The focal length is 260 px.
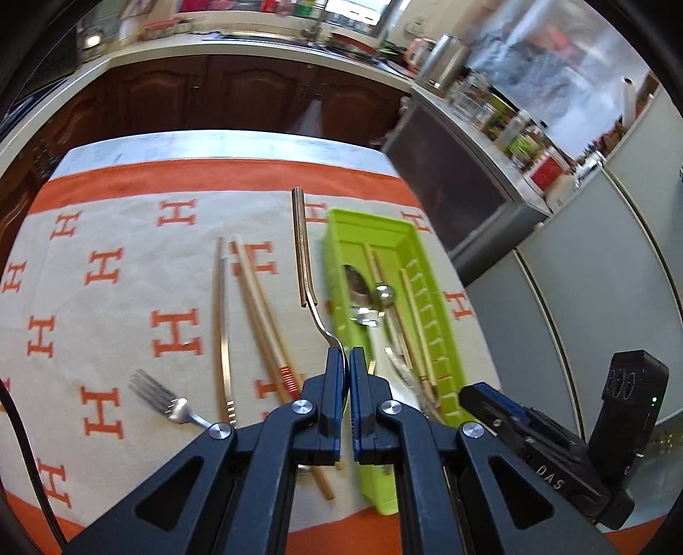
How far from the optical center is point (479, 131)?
2.348ft

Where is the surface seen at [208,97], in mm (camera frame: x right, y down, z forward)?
(-430, -627, 603)

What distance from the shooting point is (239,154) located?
35.2cm

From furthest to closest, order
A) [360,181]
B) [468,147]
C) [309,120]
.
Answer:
[309,120] → [468,147] → [360,181]

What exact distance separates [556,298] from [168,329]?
702 mm

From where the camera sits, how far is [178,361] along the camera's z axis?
0.619 ft

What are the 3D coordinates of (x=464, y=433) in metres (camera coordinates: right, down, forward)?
(0.037, 0.043, 0.063)

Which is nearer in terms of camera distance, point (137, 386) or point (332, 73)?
point (137, 386)

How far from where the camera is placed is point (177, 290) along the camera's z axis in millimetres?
218

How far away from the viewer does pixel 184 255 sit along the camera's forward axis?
0.780 ft

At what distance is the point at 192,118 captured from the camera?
25.40 inches

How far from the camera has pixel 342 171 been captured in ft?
1.33

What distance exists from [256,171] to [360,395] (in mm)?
348

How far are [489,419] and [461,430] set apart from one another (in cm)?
11.3

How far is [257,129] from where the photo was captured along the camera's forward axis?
0.79 meters

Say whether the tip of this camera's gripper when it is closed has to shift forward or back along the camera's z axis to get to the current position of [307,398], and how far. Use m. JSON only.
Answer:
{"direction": "back", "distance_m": 0.046}

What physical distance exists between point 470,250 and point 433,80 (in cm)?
75.7

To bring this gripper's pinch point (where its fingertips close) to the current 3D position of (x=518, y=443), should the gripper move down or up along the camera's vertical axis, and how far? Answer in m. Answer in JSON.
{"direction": "down", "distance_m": 0.057}

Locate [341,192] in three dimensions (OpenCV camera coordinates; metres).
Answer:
(0.002, -0.146, 0.376)

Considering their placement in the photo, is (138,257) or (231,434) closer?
(231,434)

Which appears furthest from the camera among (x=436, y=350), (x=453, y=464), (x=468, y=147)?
(x=468, y=147)

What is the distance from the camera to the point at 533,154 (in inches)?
23.26

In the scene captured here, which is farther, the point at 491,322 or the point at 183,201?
the point at 491,322

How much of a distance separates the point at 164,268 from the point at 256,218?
12.4cm

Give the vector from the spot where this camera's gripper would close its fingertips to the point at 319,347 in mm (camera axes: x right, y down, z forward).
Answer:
(-19, 21, 114)

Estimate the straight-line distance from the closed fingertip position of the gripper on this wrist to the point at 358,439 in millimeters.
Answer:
62

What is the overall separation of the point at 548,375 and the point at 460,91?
95.7 centimetres
